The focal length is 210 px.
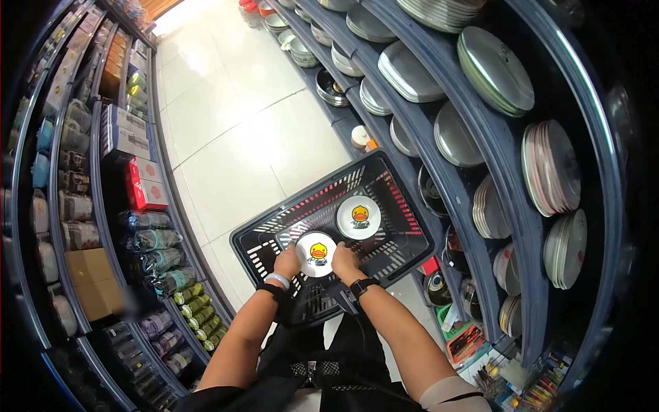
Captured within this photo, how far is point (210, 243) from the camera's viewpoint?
47.60 inches

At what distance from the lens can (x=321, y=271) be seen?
0.596m

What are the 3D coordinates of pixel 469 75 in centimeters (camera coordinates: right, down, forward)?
(26.7, -20.9, 26.2)

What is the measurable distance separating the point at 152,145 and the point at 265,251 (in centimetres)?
126.0

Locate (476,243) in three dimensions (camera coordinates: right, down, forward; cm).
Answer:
(48.7, 15.8, 50.6)

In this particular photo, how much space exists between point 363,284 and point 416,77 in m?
0.596

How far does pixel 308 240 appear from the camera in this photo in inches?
24.90

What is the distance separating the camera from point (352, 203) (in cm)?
63.6

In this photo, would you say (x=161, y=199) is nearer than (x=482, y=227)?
No

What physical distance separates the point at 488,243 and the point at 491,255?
2.07 inches

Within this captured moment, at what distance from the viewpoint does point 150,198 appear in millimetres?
939

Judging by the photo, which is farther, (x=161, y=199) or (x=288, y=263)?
(x=161, y=199)

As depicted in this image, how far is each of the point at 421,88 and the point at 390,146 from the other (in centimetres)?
31.3

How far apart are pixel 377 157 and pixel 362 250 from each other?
37.3 centimetres

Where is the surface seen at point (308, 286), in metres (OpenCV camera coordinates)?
(-0.040, 0.340, 0.712)

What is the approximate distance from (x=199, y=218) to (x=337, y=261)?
3.642 ft

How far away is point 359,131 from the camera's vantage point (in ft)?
3.317

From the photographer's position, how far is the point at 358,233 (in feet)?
2.005

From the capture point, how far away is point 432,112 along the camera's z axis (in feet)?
1.748

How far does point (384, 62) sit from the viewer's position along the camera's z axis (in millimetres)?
497
